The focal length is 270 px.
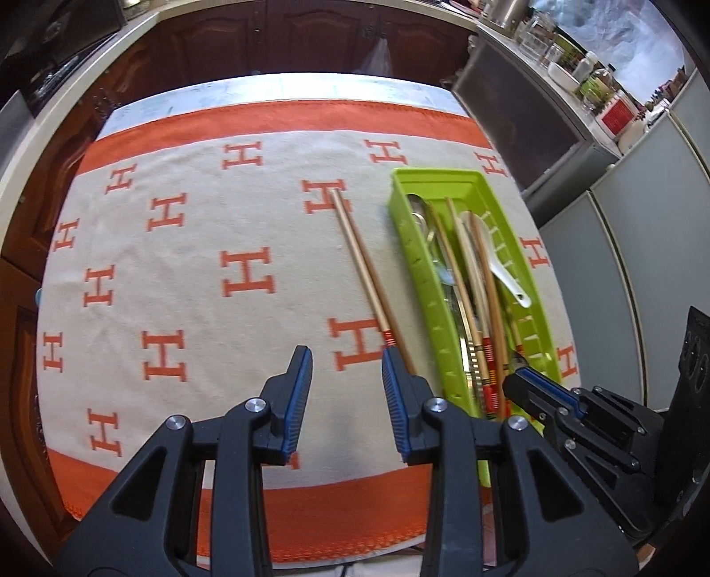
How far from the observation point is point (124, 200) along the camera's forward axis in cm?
23.3

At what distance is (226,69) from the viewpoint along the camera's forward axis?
65.6 centimetres

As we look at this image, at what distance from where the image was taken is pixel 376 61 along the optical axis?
2.363 feet

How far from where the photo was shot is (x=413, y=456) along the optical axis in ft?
0.21

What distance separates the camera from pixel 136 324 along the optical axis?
0.19 m

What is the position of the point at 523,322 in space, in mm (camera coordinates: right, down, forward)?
(182, 45, 239)

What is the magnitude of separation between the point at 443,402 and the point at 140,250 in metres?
0.29

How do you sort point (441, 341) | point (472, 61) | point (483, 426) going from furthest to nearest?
point (472, 61), point (441, 341), point (483, 426)

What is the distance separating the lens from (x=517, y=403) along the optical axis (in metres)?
0.14

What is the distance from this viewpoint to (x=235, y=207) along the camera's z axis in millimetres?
252

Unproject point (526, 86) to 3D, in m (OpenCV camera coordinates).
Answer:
(0.521, -0.561, 0.516)

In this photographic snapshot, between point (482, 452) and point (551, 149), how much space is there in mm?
778

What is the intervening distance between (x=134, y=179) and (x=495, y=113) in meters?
0.95

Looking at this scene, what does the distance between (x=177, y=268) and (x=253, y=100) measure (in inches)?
10.72

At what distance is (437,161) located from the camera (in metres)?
0.32

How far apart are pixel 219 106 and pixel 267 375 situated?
1.213 ft

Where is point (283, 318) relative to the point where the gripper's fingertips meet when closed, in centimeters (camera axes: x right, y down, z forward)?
(-5.3, -0.2, 9.2)

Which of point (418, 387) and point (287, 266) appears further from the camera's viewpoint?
point (287, 266)

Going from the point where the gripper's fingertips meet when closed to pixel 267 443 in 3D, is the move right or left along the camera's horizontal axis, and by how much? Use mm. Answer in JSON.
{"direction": "left", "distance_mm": 24}

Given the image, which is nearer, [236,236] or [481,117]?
[236,236]

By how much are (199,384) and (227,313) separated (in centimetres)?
6.6

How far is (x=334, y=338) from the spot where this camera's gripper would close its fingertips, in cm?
9.5

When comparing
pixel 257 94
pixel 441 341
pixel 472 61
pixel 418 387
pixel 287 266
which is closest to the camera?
pixel 418 387

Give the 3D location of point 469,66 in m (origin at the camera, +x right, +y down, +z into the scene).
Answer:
(0.451, -0.788, 0.706)

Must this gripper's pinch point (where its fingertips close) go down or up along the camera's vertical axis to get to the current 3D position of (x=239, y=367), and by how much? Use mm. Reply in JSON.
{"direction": "down", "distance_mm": 37}

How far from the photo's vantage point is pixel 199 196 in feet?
0.82

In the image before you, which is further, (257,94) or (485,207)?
(257,94)
